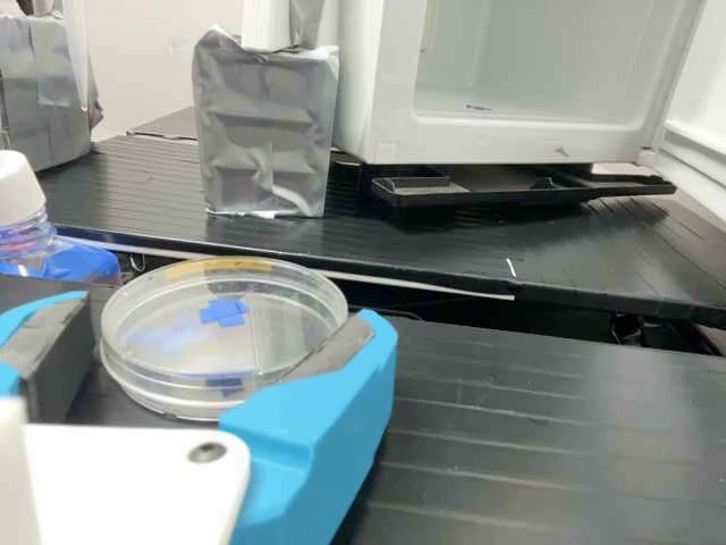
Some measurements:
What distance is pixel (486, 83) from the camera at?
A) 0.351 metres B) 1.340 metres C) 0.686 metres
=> C) 0.686 metres
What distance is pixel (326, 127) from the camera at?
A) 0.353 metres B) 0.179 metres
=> A) 0.353 metres
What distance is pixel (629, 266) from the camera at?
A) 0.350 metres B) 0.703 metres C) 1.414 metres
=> A) 0.350 metres
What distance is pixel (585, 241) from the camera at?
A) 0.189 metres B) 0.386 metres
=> B) 0.386 metres
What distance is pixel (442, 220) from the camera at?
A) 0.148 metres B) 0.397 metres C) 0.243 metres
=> B) 0.397 metres
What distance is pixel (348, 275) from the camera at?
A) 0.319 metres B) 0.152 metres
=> A) 0.319 metres
